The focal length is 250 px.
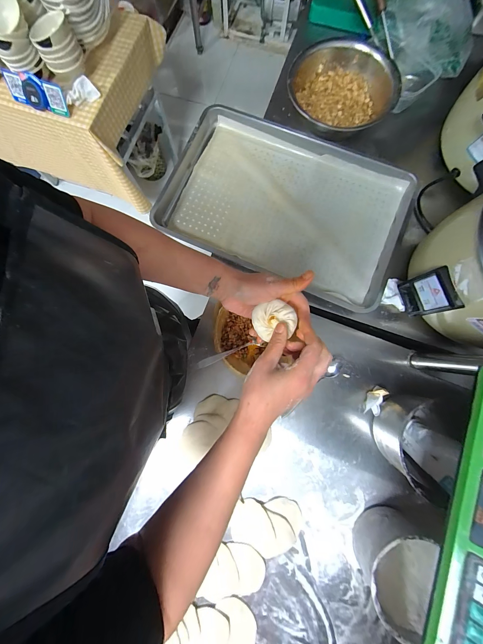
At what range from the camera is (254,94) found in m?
1.64

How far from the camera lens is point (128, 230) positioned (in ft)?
1.10

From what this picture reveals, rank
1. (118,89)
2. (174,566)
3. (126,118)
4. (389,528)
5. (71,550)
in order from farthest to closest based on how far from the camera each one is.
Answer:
(126,118) → (118,89) → (389,528) → (174,566) → (71,550)

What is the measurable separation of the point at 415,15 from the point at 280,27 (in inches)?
56.66

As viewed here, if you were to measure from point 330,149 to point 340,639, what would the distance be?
1.09m

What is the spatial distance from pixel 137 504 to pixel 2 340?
1.907 ft

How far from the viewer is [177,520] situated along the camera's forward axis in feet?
1.00

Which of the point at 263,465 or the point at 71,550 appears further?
the point at 263,465

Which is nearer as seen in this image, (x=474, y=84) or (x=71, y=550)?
(x=71, y=550)

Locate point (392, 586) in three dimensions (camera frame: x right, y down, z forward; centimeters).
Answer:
(27.8, 48.9, 53.6)

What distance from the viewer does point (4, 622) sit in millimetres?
140

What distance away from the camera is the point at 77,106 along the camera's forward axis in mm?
768

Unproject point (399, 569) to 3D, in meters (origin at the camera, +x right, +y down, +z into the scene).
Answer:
(0.294, 0.464, 0.542)

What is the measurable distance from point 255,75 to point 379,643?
250.5 centimetres

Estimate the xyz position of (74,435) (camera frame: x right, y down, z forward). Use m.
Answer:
(-0.120, 0.080, 0.179)

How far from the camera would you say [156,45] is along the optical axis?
90.4 cm

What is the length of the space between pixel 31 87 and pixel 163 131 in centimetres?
70.7

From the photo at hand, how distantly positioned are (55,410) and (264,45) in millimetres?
2406

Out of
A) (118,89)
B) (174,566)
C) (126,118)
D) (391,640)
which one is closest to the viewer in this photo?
(174,566)

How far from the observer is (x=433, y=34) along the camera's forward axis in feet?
2.03

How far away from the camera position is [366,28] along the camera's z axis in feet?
2.12

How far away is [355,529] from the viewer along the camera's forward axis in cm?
56.8

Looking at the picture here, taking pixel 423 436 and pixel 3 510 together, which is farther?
pixel 423 436
